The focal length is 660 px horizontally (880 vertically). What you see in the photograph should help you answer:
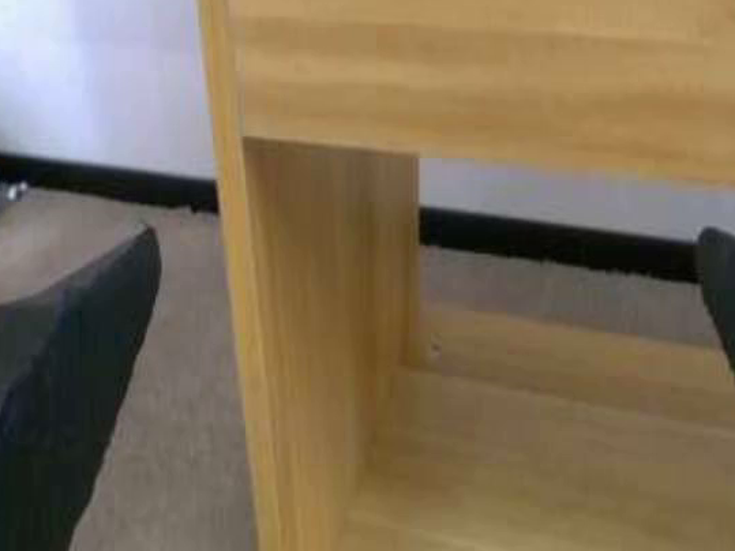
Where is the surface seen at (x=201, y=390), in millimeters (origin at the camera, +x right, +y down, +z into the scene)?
(-223, 116, 896)

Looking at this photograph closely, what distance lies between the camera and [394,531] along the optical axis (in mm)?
605

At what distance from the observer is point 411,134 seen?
315 mm

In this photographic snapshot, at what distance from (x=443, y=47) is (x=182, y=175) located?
98.2 cm

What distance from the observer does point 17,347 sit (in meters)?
0.09

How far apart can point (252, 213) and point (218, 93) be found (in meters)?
0.05

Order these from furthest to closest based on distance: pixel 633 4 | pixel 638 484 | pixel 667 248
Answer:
pixel 667 248 > pixel 638 484 > pixel 633 4

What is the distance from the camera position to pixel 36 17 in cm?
117.4

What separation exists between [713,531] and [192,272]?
2.620 feet

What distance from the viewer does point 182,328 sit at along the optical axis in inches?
38.98

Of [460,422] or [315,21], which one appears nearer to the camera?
[315,21]

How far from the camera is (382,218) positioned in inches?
24.82

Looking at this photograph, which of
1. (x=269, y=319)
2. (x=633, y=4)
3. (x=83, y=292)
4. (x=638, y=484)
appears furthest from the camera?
(x=638, y=484)

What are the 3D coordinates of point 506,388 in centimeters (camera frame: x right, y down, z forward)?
(15.2, 9.2, 72.3)

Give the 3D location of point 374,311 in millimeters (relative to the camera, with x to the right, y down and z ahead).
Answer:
(7, 26, 637)

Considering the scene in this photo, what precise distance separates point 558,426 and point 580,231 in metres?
0.38

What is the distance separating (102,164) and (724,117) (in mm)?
1182

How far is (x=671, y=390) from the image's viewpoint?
2.259 feet

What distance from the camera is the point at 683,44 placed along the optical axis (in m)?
0.27

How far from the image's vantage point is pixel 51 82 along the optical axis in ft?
4.01

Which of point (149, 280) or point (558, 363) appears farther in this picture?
point (558, 363)

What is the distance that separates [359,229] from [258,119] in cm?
23.5

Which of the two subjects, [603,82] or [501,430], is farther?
[501,430]
